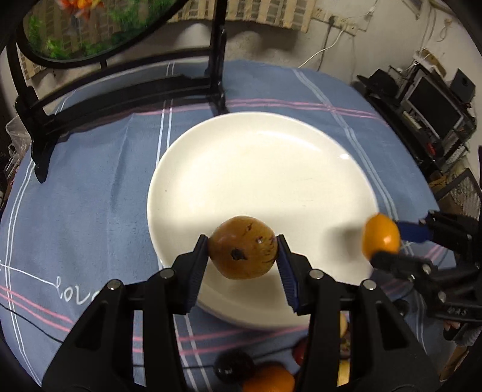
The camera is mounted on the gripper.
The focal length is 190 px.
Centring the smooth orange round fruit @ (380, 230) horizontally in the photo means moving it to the left.
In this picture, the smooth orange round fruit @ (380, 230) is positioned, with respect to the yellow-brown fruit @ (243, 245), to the right.
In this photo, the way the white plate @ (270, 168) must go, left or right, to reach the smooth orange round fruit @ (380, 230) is right.
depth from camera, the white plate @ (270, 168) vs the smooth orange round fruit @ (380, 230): farther
